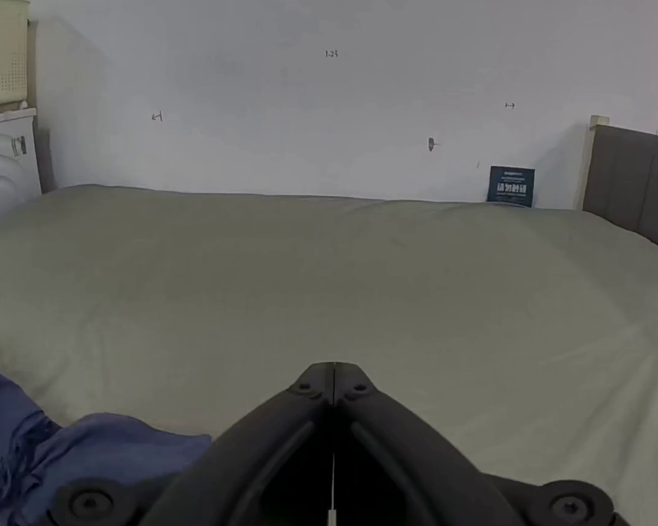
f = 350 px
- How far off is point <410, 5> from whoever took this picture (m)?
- About 0.860 m from the camera.
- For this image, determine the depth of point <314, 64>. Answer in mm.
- It's 972 mm away.
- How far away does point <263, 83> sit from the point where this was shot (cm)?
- Approximately 101.1 cm.
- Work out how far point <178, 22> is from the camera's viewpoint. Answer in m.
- Around 0.929 m.
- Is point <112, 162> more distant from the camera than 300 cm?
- No
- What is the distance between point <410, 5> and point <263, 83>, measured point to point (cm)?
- Approximately 54.4 cm.
